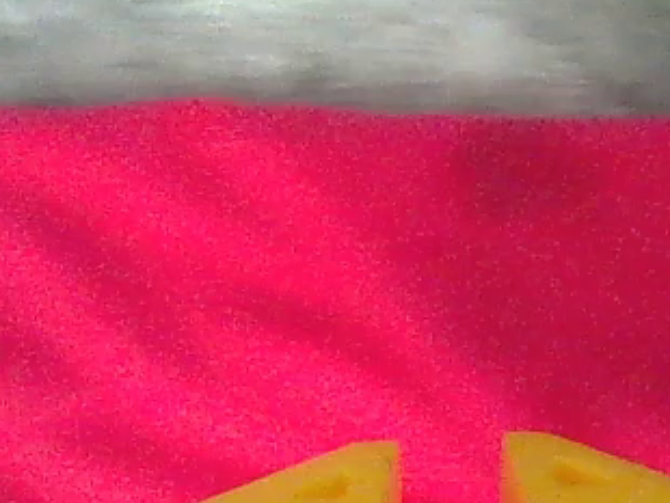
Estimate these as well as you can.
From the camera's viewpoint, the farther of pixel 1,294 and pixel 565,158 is pixel 1,294.
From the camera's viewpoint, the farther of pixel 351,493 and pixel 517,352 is pixel 517,352.
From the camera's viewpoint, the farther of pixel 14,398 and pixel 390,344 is pixel 14,398.
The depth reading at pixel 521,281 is 12.4 centimeters.
